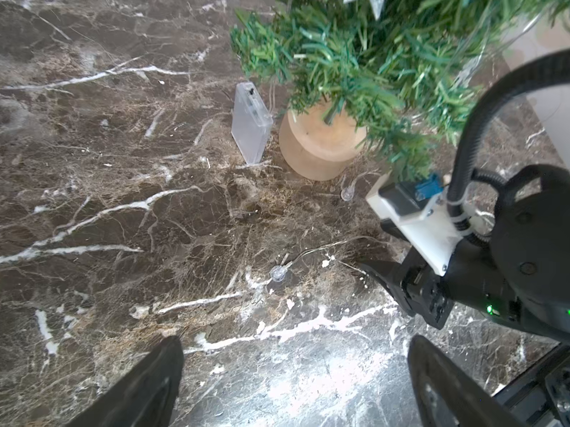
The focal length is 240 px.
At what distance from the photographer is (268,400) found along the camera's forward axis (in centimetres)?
24.2

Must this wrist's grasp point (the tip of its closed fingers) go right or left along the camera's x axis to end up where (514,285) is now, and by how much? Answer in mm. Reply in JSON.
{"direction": "right", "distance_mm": 117}

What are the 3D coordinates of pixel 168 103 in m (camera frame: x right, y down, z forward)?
(-0.145, -0.129, 0.306)

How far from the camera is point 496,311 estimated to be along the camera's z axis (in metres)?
0.18

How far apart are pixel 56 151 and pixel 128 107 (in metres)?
0.09

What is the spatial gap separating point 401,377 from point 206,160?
33.9cm

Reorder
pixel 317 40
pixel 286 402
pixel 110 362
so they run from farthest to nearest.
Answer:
pixel 286 402
pixel 110 362
pixel 317 40

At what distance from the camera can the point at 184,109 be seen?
309 mm

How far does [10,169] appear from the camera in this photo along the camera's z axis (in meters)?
0.25

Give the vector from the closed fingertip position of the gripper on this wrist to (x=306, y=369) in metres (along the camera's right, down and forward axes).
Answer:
(0.019, 0.108, 0.162)

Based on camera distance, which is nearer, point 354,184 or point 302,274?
point 302,274

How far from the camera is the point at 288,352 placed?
25.8 cm

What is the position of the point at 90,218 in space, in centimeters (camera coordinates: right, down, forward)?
(-19.6, 0.4, 25.0)

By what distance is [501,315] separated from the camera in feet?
0.58

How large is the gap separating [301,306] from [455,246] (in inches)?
6.54

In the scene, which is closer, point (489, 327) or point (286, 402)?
point (286, 402)

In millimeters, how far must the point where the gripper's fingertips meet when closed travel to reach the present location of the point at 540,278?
127

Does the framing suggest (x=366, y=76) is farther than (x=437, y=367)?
Yes

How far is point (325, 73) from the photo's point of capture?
154mm

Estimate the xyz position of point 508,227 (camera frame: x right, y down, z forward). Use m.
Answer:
(0.130, 0.007, 0.133)

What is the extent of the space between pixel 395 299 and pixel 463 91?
0.621 feet

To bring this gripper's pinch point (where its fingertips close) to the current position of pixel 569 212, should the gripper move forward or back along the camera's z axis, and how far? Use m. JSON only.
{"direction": "forward", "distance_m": 0.021}

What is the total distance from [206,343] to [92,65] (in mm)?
330

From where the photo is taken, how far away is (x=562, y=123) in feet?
1.72

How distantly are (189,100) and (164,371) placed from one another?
0.31 m

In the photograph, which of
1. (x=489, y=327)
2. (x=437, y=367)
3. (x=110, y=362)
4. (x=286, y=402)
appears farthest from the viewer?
(x=489, y=327)

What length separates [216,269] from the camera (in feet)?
0.87
